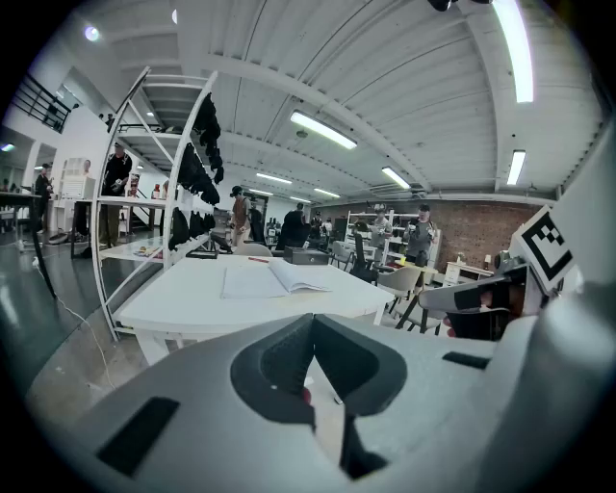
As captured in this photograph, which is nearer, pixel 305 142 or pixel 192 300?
pixel 192 300

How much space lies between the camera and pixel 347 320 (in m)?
0.088

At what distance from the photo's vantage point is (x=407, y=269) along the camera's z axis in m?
1.253

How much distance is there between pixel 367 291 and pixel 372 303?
102 mm

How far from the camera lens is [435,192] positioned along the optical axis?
3.375m

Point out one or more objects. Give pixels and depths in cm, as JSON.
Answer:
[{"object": "book", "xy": [271, 280], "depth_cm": 48.0}]

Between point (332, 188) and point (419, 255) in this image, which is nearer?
point (419, 255)

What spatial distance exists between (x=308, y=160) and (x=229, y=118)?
2.140 m

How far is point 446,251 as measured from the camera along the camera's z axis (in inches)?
122.64

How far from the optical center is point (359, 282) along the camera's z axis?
0.616 metres

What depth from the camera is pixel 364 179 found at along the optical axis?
423.4 cm

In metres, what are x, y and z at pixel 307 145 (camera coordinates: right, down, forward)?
(-0.070, -2.246, 2.945)

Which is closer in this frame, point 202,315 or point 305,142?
point 202,315

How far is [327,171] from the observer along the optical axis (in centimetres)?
394.5

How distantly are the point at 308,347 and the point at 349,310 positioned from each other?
326 millimetres

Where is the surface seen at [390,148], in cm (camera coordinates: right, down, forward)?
(155.5, -186.5, 232.6)

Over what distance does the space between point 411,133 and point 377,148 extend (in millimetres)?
778

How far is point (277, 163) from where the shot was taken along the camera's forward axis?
3.939 metres
